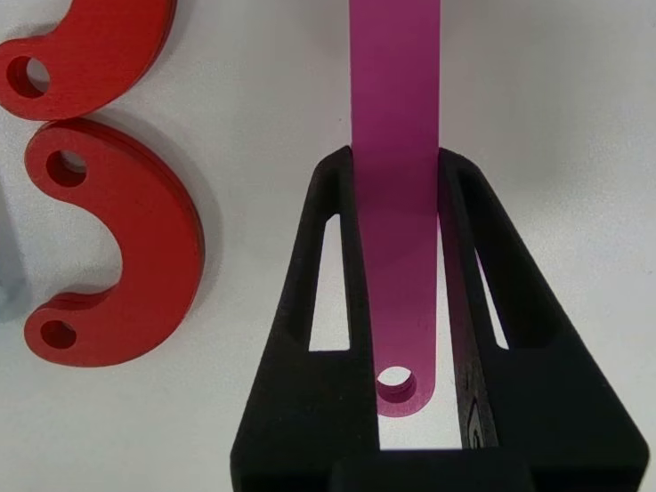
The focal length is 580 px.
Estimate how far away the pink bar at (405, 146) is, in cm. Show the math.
Real size ~ 1.8 cm
Edge pixels: (351, 146), (438, 146)
Size in pixels = 438 - 351 = 87 px
Depth = focal length * real size / size in pixels = 580 * 1.8 / 87 = 12.0 cm
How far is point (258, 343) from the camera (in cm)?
16.9
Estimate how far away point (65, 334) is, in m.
0.162
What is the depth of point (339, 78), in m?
0.141
